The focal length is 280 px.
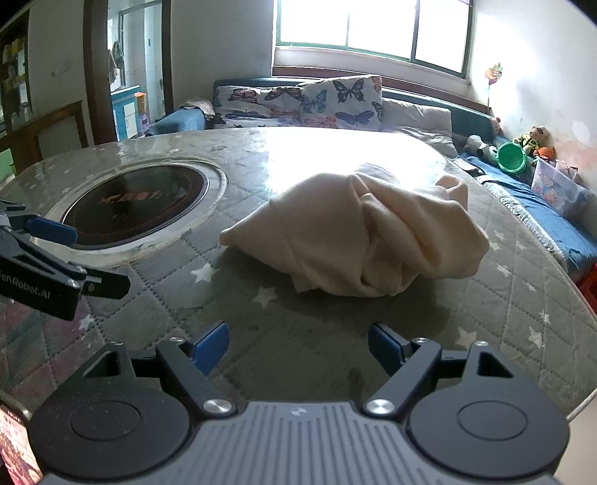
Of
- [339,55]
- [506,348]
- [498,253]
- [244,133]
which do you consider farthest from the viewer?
[339,55]

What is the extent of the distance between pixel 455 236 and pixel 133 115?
3.736m

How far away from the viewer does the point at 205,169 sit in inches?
16.18

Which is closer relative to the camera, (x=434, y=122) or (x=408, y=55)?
(x=434, y=122)

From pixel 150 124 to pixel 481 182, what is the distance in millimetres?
4130

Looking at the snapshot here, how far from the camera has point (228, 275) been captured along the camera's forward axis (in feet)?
0.764

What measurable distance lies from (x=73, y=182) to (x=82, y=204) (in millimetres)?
128

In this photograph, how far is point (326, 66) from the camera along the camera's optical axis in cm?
211.3

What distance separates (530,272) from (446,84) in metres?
2.881

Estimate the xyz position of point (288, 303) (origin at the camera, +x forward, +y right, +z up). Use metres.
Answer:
(0.212, -0.008, -0.035)

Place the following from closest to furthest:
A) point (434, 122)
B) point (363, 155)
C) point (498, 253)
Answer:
point (498, 253) → point (363, 155) → point (434, 122)

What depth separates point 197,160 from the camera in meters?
0.442

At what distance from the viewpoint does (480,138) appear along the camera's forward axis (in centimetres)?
170.2

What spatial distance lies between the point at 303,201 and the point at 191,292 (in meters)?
0.117

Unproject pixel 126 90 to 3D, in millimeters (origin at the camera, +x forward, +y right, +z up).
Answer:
(2299, -1991, 1941)

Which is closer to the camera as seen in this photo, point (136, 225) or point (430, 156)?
point (136, 225)

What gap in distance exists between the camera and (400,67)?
2.078 metres

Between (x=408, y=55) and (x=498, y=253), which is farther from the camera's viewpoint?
(x=408, y=55)

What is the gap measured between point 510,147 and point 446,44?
1.514 meters

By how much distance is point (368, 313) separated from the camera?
0.207 metres

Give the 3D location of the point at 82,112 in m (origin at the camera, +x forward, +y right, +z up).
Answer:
(1.621, -1.905, 1.287)

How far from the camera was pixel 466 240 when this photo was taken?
17.6 cm

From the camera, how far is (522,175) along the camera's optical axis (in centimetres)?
140.7
